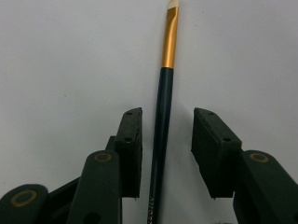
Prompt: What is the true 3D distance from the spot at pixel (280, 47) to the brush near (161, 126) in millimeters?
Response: 85

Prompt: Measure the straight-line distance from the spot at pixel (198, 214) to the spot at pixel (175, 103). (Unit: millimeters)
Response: 65

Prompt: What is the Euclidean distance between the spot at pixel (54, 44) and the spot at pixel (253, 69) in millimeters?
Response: 117

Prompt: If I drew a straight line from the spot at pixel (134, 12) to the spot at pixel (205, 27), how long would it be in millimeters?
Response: 43

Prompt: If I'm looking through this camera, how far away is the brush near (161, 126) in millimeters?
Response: 114

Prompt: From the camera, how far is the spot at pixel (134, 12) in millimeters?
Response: 118

